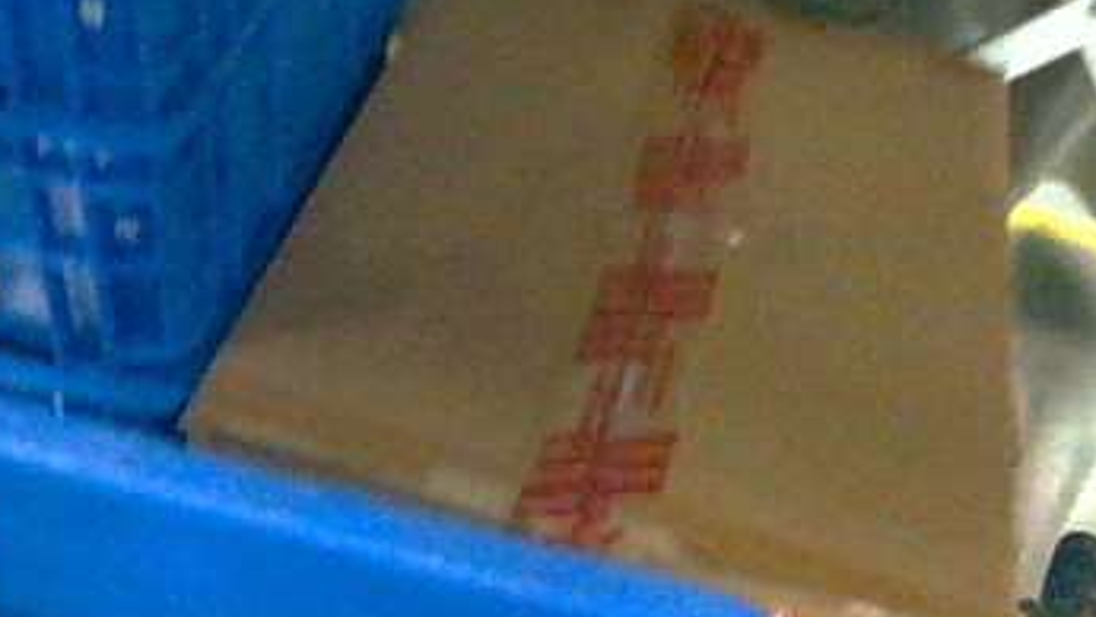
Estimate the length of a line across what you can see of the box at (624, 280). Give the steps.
True size ≈ 41.9 cm
Edge pixels: (366, 105), (1015, 545)
Size in pixels = √((1015 − 366)² + (545 − 105)²) = 784 px
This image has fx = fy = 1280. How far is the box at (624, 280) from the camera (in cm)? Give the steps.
Distance = focal length × true size / size in pixels = 1280 × 41.9 / 784 = 68.4 cm
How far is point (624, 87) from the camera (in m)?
0.80
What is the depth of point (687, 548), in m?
0.57
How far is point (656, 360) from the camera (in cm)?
64.3
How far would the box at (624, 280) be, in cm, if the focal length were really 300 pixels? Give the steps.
Distance = focal length × true size / size in pixels = 300 × 41.9 / 784 = 16.0 cm
